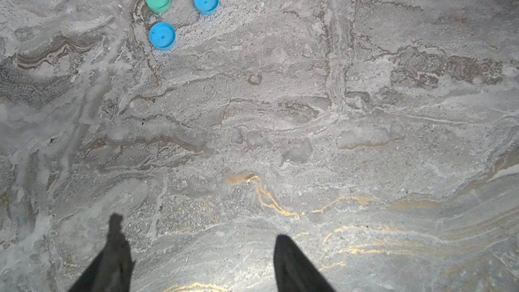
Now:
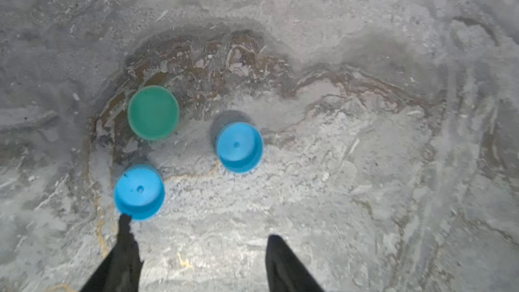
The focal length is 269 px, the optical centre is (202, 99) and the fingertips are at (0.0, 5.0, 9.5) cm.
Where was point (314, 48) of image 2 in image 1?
out of view
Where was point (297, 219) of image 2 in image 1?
[254, 30]
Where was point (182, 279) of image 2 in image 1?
[200, 78]
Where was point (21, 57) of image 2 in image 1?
out of view
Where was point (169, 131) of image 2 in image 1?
[168, 5]
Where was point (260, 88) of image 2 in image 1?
out of view
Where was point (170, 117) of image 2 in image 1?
out of view
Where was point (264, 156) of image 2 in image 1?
[223, 4]
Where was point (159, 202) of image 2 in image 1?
[174, 41]
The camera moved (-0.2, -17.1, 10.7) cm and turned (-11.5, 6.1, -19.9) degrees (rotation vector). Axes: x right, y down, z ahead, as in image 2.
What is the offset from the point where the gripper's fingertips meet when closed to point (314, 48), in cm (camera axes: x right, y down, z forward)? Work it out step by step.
Match in image 1: out of view, so can't triangulate
Estimated depth: about 16.1 cm
Right of the camera: about 6.8 cm
Down from the camera: about -2.8 cm
From the fingertips = (right, down, depth) - fingertips = (6.8, -2.8, 16.1) - (0.0, 5.0, 9.5) = (6.8, -7.8, 6.6) cm
Would the fingertips close on that exact spot? no
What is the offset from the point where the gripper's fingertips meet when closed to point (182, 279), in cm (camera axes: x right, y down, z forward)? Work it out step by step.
Match in image 1: (200, 78)
Lens distortion: small
With the camera's turn undone = (200, 78) rotated by (11.5, -6.1, 19.9) degrees = (188, 18)
Shift in y = 18 - 279 = -261 px
Pixels from centre = 18 - 99 = -81 px
Depth = (focal length * move down - pixels from centre * move ahead) / shift = (269 * (-17.1) - (-81) * 10.7) / (-261) = (-4599.9 - (-866.7)) / (-261) = -3733.2 / (-261) = 14.3 cm
Right of the camera: about -1.0 cm
Down from the camera: about 9.0 cm
From the fingertips = (right, down, depth) - fingertips = (-1.0, 9.0, 14.3) - (0.0, 5.0, 9.5) = (-1.0, 4.0, 4.8) cm
Would the fingertips close on that exact spot? no
